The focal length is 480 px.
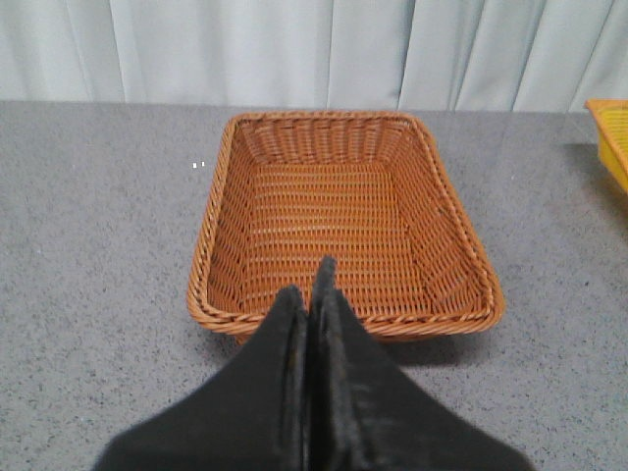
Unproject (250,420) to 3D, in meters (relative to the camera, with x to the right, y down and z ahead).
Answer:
(-0.008, 0.027, 0.063)

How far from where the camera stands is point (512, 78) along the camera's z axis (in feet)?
2.522

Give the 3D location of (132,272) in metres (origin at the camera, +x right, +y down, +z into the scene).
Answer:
(-0.178, 0.057, 0.473)

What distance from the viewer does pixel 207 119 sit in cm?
73.3

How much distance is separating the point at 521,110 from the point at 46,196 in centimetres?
70.7

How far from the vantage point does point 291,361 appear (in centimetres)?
8.8

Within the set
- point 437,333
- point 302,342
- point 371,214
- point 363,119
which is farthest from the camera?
point 363,119

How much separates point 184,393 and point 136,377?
0.142 ft

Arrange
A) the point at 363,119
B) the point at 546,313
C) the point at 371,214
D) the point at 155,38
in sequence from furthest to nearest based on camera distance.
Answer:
1. the point at 155,38
2. the point at 363,119
3. the point at 371,214
4. the point at 546,313

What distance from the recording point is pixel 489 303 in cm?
36.8

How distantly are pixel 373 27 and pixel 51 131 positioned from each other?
481mm

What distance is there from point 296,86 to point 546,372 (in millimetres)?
532

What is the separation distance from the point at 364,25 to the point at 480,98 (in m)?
0.231

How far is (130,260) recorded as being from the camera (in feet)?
1.597

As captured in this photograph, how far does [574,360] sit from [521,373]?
0.170 ft

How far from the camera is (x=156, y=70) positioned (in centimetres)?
73.0

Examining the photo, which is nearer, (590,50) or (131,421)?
(131,421)

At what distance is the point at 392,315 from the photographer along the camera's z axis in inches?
13.94

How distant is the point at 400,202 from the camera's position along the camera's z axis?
1.804 feet

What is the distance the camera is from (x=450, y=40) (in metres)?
0.715

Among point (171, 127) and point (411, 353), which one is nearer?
point (411, 353)

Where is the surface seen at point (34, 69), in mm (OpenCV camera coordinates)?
(-420, -217, 727)

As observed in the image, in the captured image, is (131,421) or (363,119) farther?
(363,119)
